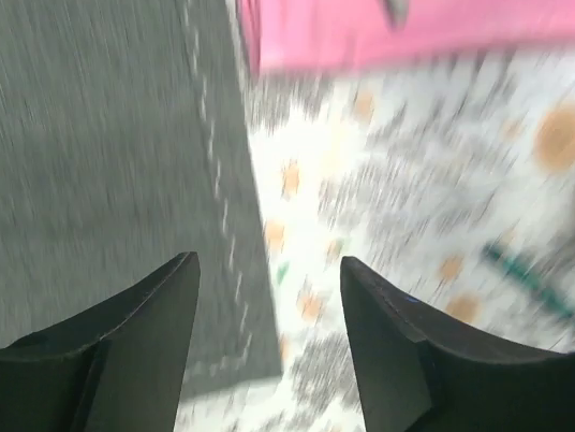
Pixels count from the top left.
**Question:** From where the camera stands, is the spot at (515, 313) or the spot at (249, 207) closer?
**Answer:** The spot at (249, 207)

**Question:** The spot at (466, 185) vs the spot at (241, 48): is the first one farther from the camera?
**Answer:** Yes

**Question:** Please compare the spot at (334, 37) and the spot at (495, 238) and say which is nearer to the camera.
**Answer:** The spot at (334, 37)

